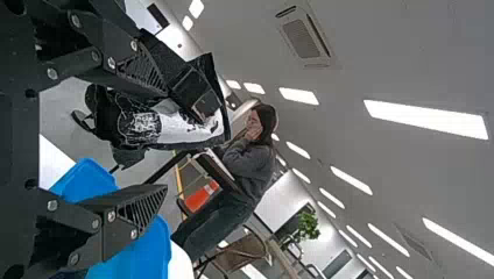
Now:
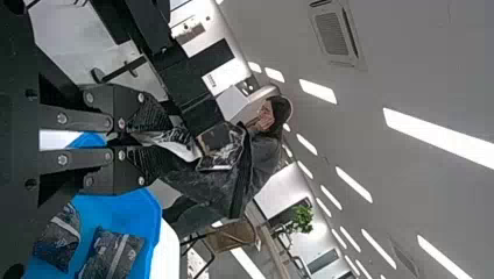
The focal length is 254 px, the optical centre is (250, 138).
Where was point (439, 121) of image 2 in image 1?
[418, 102]
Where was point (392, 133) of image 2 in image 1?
[376, 122]
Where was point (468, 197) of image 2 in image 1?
[461, 169]
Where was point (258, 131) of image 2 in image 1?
[248, 142]
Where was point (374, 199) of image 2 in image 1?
[374, 190]
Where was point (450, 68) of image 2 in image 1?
[416, 51]
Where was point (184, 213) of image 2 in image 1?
[190, 236]
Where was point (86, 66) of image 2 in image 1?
[66, 110]
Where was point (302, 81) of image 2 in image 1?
[281, 90]
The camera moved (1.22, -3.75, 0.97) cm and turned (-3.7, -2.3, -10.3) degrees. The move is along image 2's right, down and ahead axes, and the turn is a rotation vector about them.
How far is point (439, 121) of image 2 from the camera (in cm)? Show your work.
Same point in image 1: (418, 102)
Lens distortion: small
Without the rotation = (418, 102) rotated by (3.7, 2.3, 10.3) degrees = (440, 117)
Disparity in y = 117 − 121 = -4 px, too small to triangulate
Estimated depth ≈ 236.0 cm
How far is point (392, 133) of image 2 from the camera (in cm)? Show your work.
Same point in image 1: (376, 122)
Lens distortion: small
Without the rotation = (376, 122) rotated by (3.7, 2.3, 10.3) degrees = (392, 129)
Disparity in y = 129 − 133 = -4 px, too small to triangulate
Estimated depth ≈ 314.4 cm
